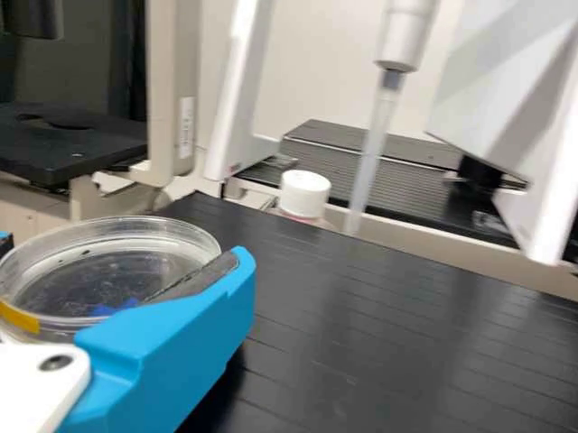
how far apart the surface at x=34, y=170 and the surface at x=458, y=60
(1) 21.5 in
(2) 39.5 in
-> 1
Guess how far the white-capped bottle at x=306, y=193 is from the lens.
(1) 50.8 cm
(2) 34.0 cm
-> 2
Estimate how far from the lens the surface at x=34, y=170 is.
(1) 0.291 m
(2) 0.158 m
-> 1
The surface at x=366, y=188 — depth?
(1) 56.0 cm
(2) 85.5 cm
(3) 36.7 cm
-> 3
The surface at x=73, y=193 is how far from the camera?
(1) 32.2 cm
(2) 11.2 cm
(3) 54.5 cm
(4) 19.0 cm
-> 1
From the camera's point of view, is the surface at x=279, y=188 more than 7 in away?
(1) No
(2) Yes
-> 2
